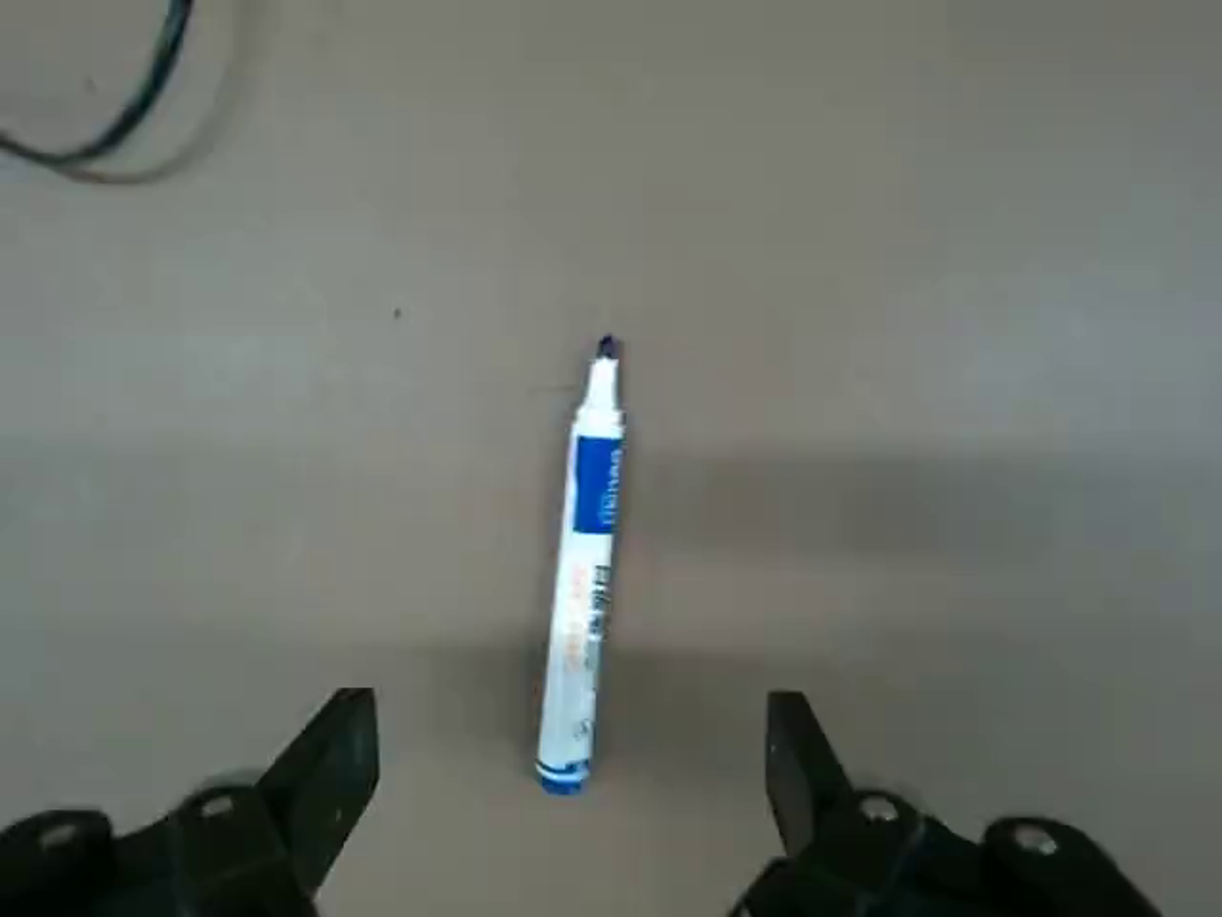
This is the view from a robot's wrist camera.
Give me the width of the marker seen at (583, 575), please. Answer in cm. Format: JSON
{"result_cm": 1.6}
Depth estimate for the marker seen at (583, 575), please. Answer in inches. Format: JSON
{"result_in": 8.6}
